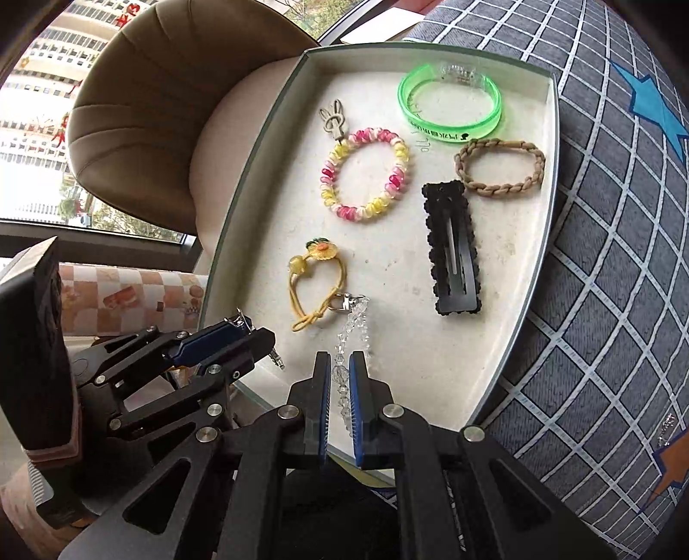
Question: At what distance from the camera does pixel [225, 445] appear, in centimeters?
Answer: Around 6.4 cm

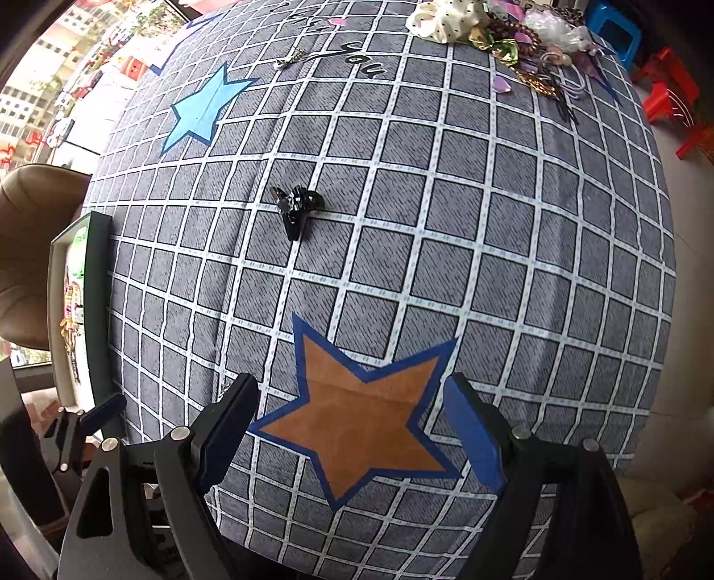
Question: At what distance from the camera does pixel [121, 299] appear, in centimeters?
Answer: Around 22.8 cm

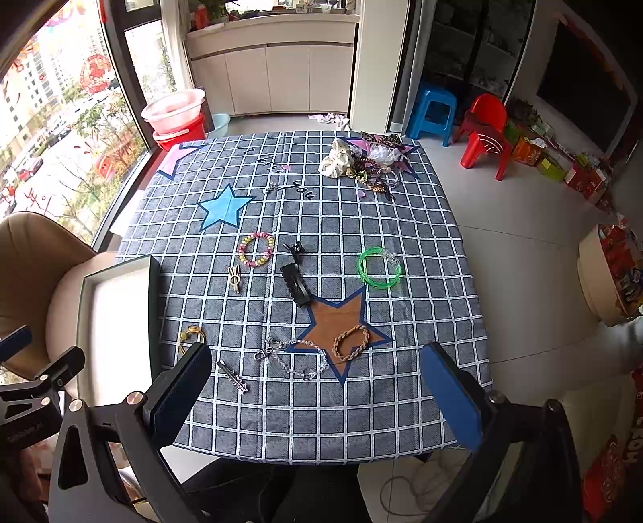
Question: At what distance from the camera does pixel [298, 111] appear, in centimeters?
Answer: Around 156.9 cm

